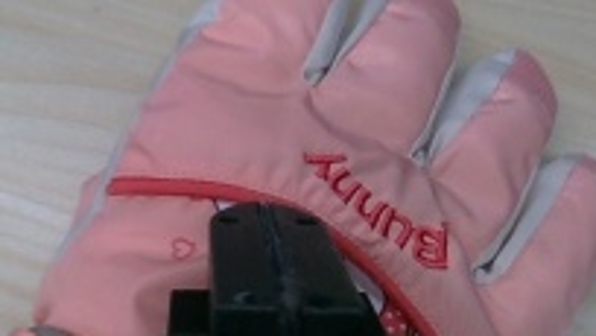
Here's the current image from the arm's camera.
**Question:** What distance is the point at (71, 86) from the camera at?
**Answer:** It's roughly 18.6 centimeters from the lens.

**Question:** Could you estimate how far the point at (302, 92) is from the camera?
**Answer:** Depth: 16.2 centimeters.

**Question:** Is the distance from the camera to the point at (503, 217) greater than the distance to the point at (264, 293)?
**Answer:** Yep.

